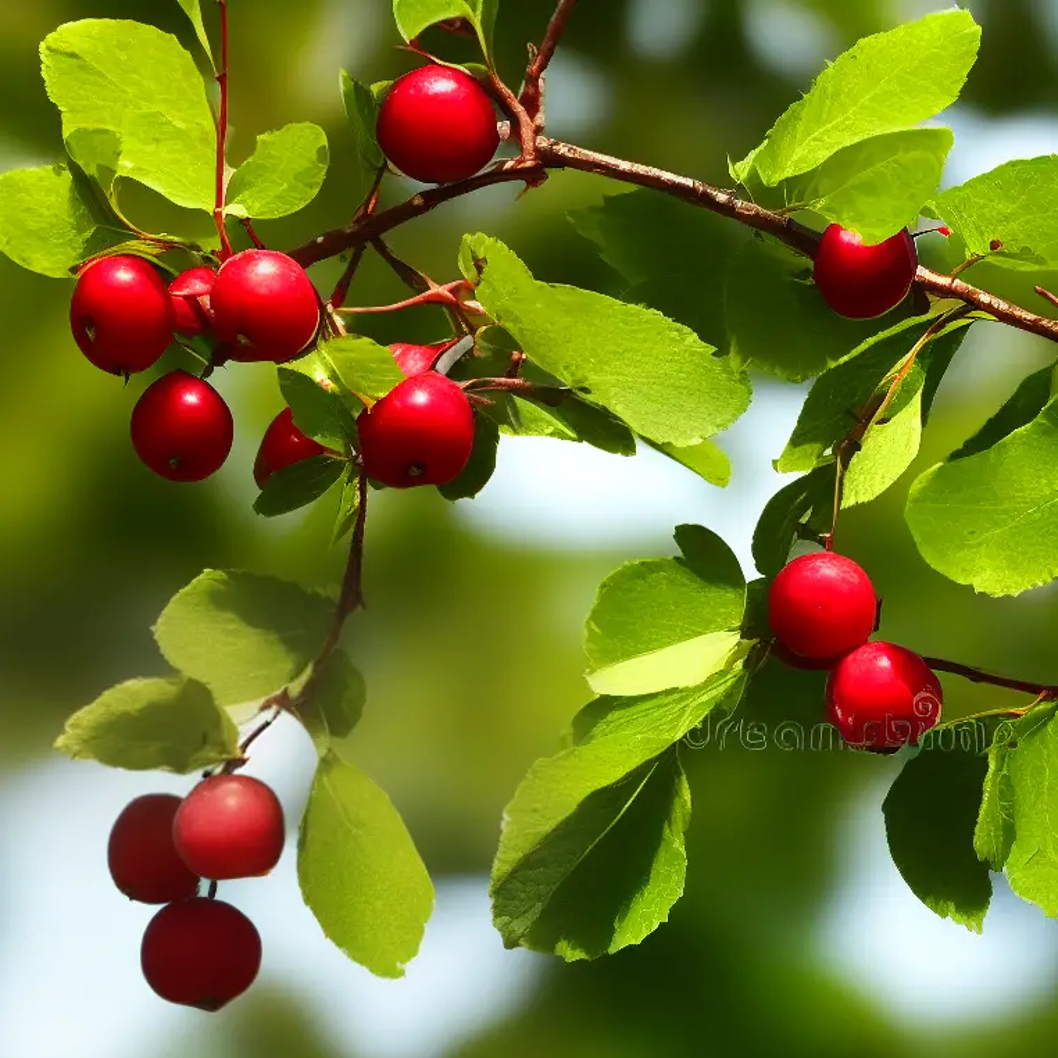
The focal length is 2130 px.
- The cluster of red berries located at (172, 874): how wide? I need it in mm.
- Somewhere near 17 millimeters.
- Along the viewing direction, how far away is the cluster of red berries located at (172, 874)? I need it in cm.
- Maybe 23.2 centimeters.
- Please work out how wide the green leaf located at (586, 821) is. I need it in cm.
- Just about 1.9 centimeters.
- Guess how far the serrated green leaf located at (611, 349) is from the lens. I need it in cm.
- Around 21.3 centimeters.
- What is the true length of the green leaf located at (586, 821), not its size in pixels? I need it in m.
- I make the green leaf located at (586, 821) about 0.035 meters.
